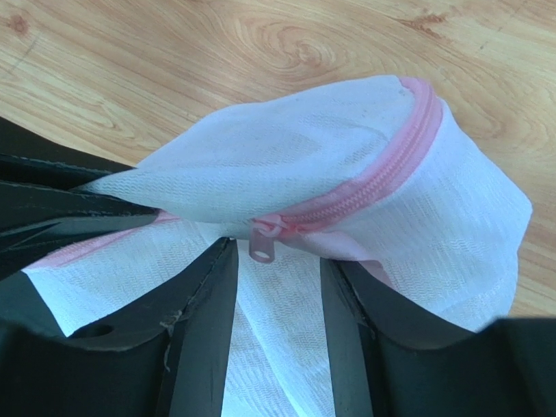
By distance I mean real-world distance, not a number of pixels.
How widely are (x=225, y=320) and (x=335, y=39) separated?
177 mm

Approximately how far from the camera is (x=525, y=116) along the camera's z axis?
223 millimetres

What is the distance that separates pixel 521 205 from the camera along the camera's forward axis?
0.463 ft

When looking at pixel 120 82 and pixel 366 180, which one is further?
pixel 120 82

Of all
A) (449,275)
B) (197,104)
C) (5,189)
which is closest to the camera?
(5,189)

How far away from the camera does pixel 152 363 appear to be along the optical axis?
0.202 feet

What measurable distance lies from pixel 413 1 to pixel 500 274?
0.516ft

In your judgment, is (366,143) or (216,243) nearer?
(366,143)

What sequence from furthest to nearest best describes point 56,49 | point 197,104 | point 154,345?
point 56,49 > point 197,104 > point 154,345

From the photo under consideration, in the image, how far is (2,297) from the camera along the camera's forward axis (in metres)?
0.31

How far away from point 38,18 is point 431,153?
0.29 m

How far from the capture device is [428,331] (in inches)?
2.96

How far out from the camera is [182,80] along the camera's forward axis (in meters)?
0.27

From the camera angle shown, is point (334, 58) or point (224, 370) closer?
point (224, 370)

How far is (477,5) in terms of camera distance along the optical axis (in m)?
0.22

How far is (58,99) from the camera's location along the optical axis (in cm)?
29.1

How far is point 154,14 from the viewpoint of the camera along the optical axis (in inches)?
10.57

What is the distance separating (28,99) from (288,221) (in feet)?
0.85

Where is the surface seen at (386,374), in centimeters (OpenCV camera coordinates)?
(1.5, 2.3, 6.0)

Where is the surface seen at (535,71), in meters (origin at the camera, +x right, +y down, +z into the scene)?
(0.131, -0.069, 0.220)

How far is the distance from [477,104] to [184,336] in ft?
0.68

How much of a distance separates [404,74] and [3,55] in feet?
0.87

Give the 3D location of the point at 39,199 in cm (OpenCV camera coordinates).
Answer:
(-5.6, -0.2, 10.2)
